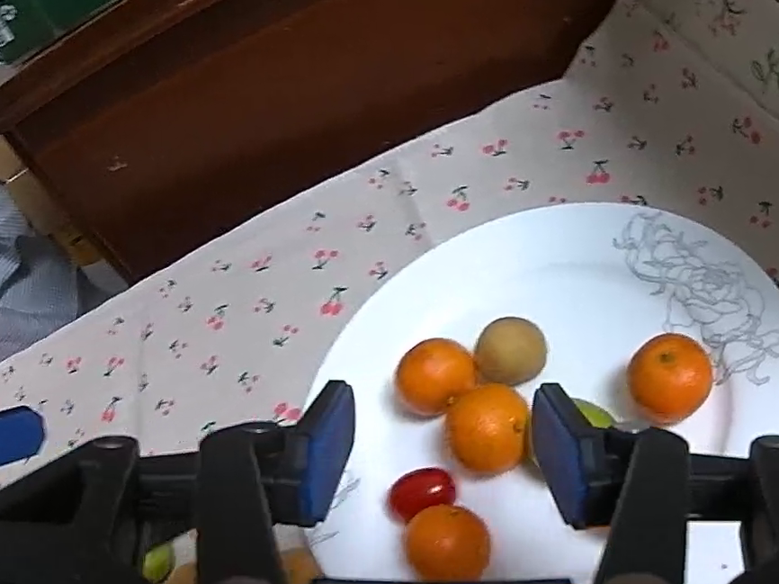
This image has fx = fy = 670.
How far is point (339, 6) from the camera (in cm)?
37.8
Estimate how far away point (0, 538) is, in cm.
5.7
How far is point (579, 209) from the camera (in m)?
0.309
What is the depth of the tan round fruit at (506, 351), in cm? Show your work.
Real size ≈ 2.9 cm
Opposite edges: (474, 351), (548, 351)
Apparent size = 548 - 474 = 74 px
Depth = focal length * real size / apparent size = 670 * 2.9 / 74 = 26.3 cm
